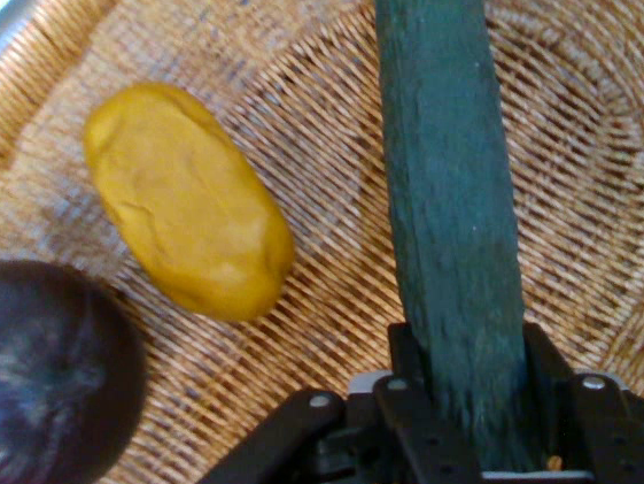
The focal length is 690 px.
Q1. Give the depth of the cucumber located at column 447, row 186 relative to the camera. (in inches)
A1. Depth: 6.3 inches.

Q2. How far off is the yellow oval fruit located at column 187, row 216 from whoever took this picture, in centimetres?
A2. Estimated at 22.8 centimetres.

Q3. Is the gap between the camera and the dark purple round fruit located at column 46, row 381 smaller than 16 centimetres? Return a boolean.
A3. False

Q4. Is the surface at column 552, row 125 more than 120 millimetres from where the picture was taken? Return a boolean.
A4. True

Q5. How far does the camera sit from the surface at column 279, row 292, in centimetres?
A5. Depth: 24.2 centimetres.

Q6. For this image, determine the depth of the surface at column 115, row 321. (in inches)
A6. The surface at column 115, row 321 sits about 9.5 inches away.

